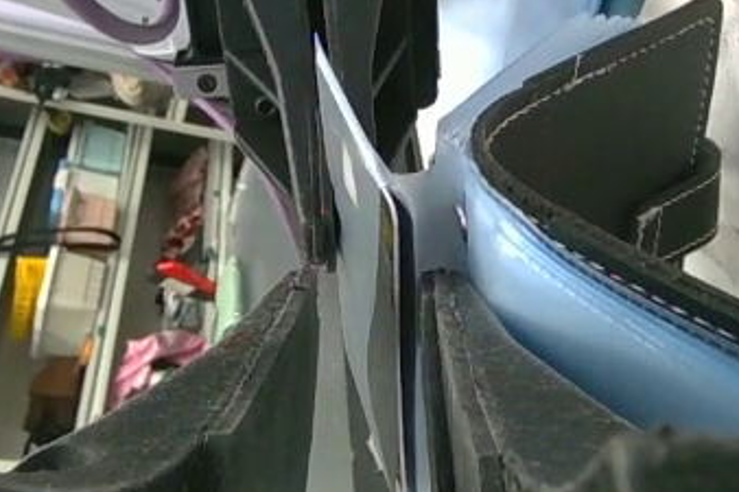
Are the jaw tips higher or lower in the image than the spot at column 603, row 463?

higher

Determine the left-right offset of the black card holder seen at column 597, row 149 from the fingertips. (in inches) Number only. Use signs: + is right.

+1.8

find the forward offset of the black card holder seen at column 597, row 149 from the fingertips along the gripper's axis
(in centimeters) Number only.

3.5

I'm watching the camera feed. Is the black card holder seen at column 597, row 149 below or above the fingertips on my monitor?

above

